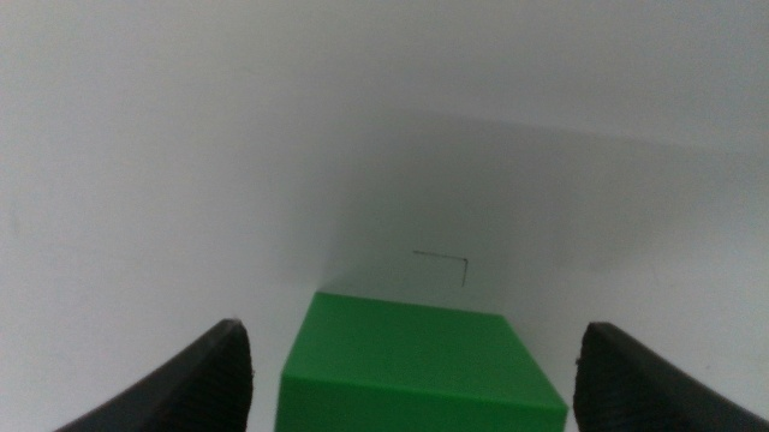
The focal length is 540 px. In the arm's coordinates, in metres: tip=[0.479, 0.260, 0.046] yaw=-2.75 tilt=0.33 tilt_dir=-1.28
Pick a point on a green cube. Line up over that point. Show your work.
Green cube: at (399, 366)
Spot straight below the gripper: (410, 365)
Error right in the image ≈ -0.004 m
Error up in the image ≈ 0.004 m
Image right, in the arm's axes = (cos(yaw), sin(yaw)) = (cos(-2.75), sin(-2.75)) = (-0.924, -0.382)
Image up, in the arm's axes = (-sin(yaw), cos(yaw)) = (0.382, -0.924)
Move = error right × image right + error up × image up = -0.004 × (-0.924, -0.382) + 0.004 × (0.382, -0.924) = (0.005, -0.002) m
Target = tip + move = (0.479, 0.260) + (0.005, -0.002) = (0.484, 0.258) m
Length of the move = √(0.005² + (-0.002)²) = 0.005 m
Lined up already (within 0.02 m)? 0.005 < 0.02, so yes
